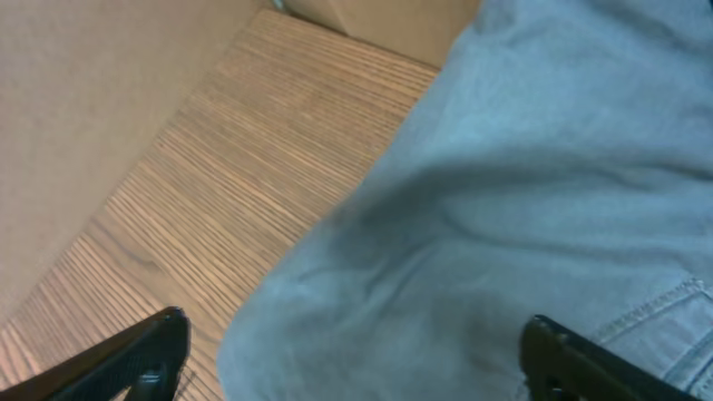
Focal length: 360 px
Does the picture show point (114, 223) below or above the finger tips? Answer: Above.
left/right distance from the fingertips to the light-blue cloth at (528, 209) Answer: Right: 8.3cm.
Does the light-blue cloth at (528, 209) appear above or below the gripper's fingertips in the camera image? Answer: Above.
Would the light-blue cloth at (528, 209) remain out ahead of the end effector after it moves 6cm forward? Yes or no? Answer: Yes.
